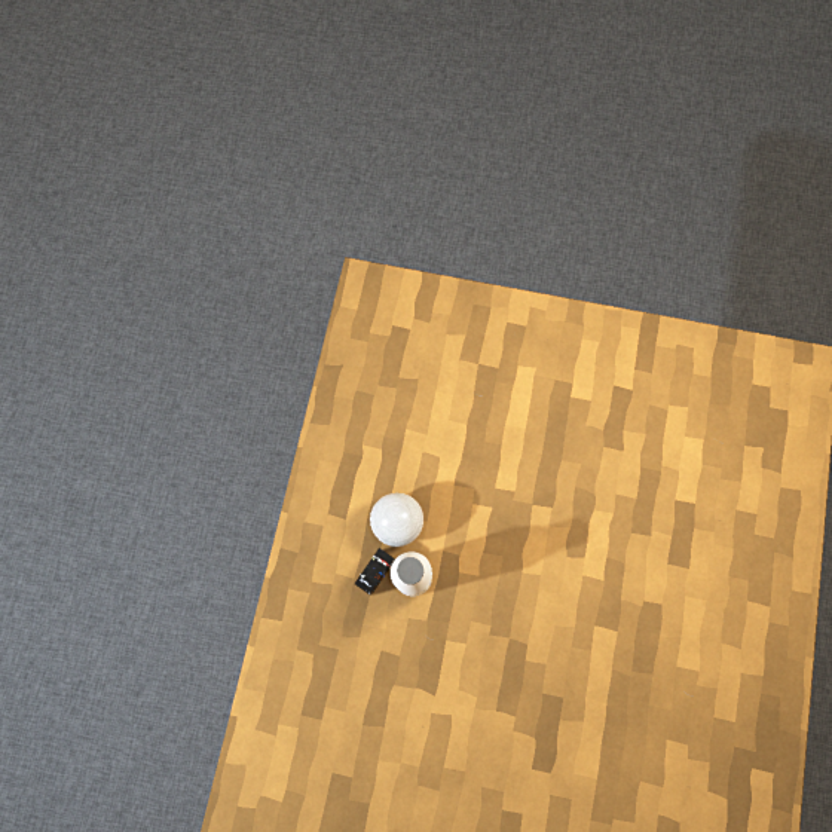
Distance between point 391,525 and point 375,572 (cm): 6.6 centimeters
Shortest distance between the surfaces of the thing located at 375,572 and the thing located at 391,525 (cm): 0.8 centimeters
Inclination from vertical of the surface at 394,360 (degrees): 90°
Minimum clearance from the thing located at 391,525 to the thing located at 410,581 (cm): 1.5 centimeters
